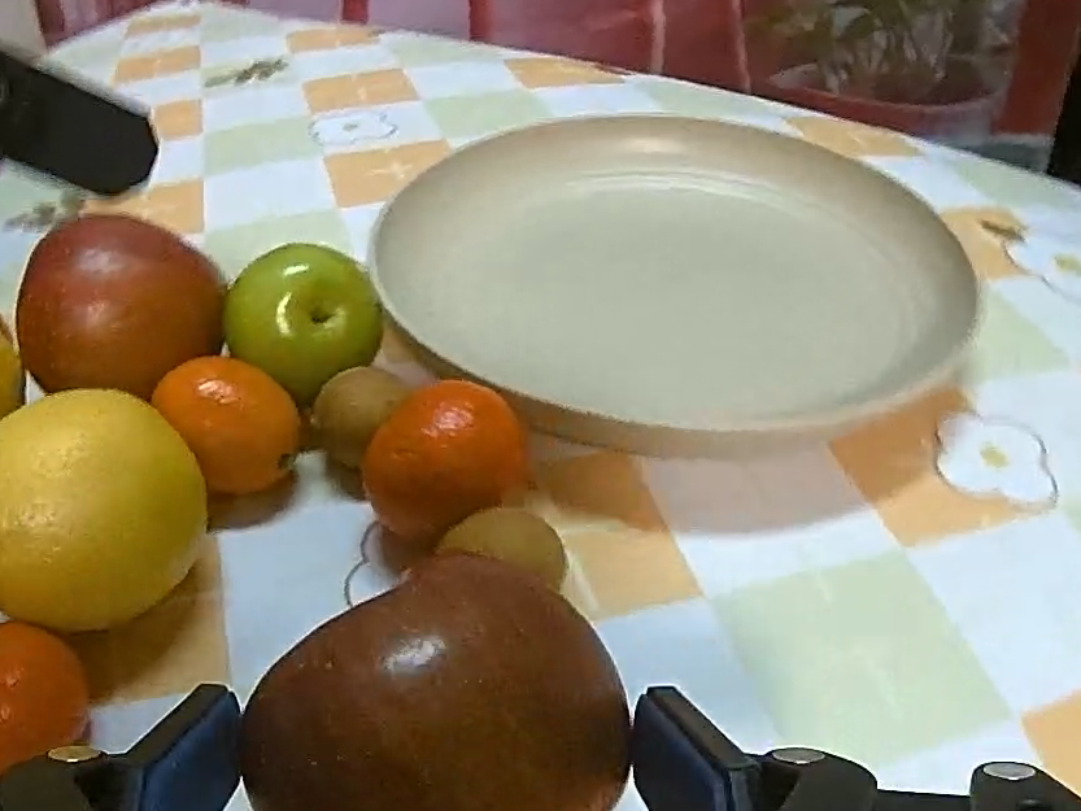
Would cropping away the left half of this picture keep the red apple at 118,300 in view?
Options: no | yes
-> no
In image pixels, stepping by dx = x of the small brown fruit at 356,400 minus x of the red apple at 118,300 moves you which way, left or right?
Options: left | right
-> right
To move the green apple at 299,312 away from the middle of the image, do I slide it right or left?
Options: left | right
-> left
